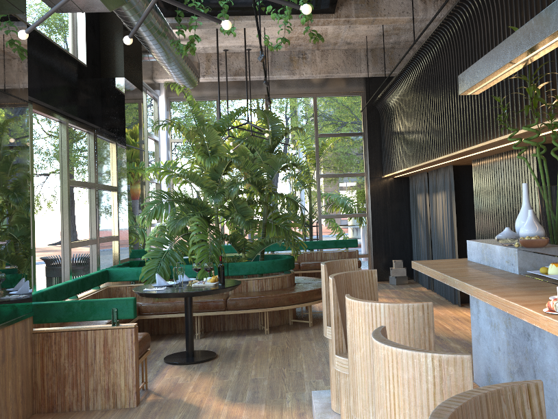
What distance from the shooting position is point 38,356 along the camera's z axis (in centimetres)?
494

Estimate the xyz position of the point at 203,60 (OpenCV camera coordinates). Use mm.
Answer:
(-1402, -2773, 11291)

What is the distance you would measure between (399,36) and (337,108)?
2.19 meters

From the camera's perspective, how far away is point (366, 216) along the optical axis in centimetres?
1208

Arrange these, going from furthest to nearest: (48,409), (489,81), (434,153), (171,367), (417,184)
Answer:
(417,184), (434,153), (171,367), (48,409), (489,81)

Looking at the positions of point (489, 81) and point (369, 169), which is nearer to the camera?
point (489, 81)

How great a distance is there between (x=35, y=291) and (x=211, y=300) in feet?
6.65

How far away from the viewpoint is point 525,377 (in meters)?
3.52

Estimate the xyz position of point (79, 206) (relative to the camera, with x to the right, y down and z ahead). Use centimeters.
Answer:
(-236, -5, 745)

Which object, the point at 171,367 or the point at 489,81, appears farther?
the point at 171,367

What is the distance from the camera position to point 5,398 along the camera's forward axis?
4.48 metres

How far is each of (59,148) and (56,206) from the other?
654 mm

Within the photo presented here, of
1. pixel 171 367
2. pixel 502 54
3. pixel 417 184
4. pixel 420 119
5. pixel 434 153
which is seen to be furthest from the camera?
pixel 417 184

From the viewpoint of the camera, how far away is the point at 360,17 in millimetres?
7899

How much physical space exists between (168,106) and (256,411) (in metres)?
8.53

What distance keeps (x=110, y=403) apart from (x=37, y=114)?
118 inches

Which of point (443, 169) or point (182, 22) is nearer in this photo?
point (182, 22)

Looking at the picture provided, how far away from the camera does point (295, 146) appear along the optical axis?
12.2m

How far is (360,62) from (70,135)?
234 inches

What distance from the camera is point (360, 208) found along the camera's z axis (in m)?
12.1

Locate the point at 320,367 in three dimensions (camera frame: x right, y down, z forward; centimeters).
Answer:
(40, 148, 577)

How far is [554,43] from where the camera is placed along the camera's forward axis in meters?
3.09

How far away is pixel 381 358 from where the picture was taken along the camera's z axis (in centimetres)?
168
